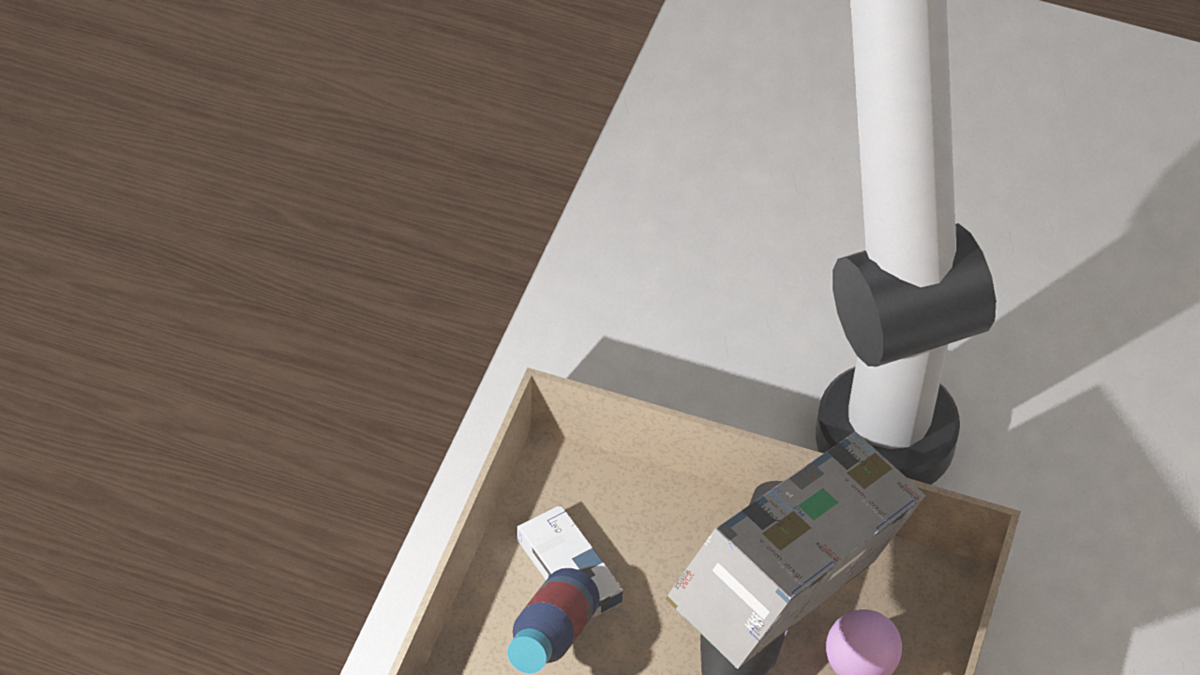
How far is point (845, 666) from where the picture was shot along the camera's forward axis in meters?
1.914

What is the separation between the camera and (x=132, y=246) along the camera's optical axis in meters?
3.294

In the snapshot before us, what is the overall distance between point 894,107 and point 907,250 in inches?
4.70

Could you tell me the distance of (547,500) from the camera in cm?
204.1

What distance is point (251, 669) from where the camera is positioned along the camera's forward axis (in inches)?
114.97

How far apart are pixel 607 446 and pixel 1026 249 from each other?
42.3 cm

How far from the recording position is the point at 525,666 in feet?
6.111

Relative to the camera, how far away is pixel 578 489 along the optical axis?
2.048 m

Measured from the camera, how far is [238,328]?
3.217 metres

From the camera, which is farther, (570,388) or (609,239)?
(609,239)

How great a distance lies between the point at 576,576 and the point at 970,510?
1.010 ft

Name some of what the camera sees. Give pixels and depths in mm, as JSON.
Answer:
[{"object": "box", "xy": [793, 548], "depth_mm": 1801}]

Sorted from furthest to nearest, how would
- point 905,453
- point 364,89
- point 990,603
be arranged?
point 364,89 > point 905,453 > point 990,603

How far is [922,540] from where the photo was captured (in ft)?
6.635

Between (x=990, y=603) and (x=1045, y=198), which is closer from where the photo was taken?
(x=990, y=603)

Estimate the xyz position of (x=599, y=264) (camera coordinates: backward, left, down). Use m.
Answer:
(-2.193, 0.000, -0.062)

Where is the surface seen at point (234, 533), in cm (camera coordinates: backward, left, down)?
(-303.1, 43.0, 23.1)

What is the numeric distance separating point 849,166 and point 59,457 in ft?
4.045
